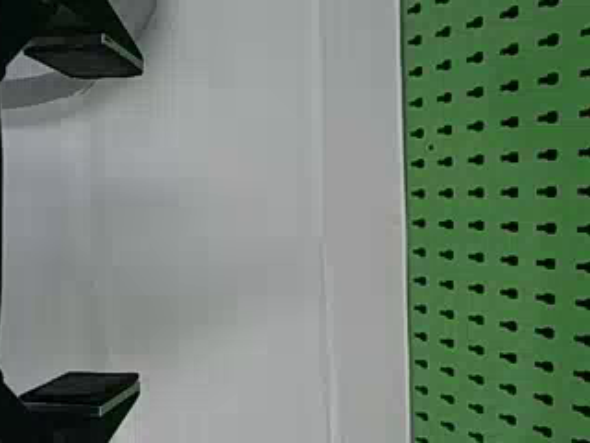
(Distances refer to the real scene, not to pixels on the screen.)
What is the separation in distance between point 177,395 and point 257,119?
30.2 centimetres

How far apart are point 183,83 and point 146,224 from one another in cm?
14.0

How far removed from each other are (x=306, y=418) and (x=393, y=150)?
42.7 centimetres

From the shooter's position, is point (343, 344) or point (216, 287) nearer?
point (216, 287)

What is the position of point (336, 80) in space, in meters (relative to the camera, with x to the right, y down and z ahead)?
(0.058, -0.195, 0.549)

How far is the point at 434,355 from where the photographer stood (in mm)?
664

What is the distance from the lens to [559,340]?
515 millimetres

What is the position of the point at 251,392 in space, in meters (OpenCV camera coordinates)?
(-0.049, 0.198, 0.465)

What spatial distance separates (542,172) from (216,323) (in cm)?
46.4

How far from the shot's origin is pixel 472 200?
0.589 metres

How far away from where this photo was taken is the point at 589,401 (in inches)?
19.44

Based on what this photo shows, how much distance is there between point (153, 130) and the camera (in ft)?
1.242

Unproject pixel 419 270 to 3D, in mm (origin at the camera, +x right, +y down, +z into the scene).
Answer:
(215, 84, 669)

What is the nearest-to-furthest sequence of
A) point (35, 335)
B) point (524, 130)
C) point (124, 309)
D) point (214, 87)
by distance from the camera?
point (35, 335), point (124, 309), point (214, 87), point (524, 130)

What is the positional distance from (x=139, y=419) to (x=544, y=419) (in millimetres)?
541

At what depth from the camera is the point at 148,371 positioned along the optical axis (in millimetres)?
380

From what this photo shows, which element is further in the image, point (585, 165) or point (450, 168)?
point (450, 168)

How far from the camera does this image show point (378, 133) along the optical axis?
24.48 inches

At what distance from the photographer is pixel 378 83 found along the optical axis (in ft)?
2.031

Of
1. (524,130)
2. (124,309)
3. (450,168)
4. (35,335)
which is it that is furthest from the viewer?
(450,168)

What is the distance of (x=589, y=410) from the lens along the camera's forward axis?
498 millimetres

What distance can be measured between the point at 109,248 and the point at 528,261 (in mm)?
525

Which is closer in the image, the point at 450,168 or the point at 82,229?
the point at 82,229
